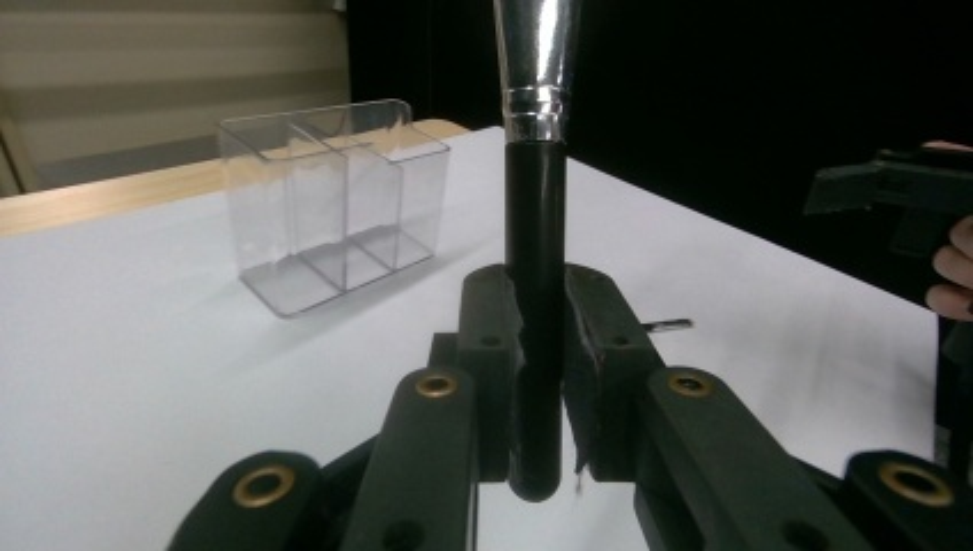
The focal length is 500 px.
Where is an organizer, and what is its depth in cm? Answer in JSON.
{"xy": [333, 196], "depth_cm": 27.4}
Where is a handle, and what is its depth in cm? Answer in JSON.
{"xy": [535, 288], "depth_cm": 8.6}
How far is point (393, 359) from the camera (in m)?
0.28
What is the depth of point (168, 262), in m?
0.32
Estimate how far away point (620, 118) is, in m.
0.98
